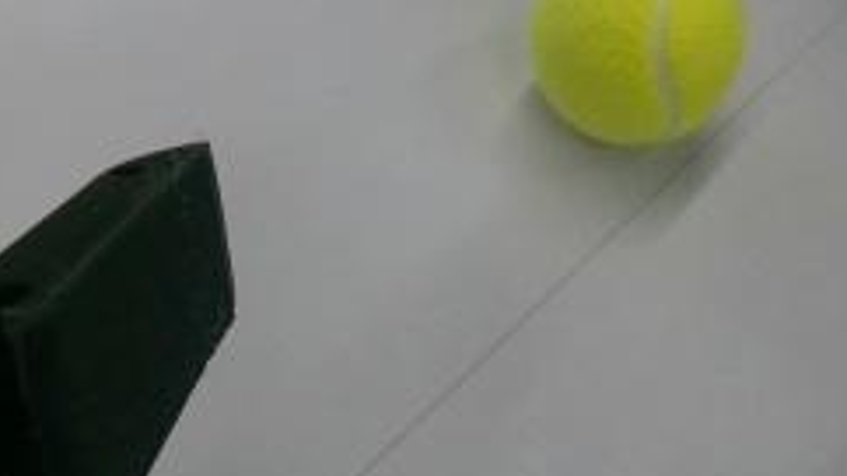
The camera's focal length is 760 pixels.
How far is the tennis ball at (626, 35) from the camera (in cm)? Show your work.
Real size ≈ 6.1 cm
Opposite edges: (533, 35), (743, 35)
Size in pixels = 743 - 533 = 210 px
Depth = focal length · real size / size in pixels = 760 · 6.1 / 210 = 22.1 cm
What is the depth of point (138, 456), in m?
0.077
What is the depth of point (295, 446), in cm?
19.2
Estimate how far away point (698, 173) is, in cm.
25.6
